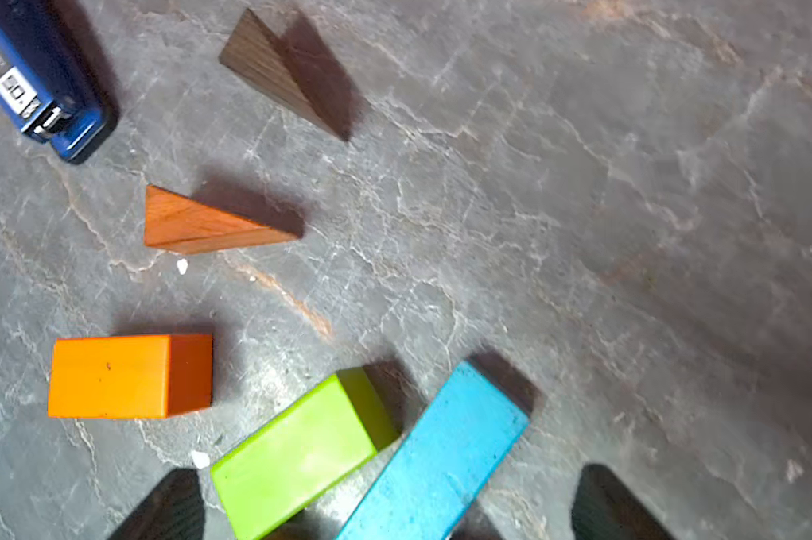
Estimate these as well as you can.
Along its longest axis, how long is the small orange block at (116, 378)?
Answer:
67 mm
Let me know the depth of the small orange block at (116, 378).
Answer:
218 mm
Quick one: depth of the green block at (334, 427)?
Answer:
187 mm
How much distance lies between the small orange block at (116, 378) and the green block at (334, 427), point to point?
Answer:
97 mm
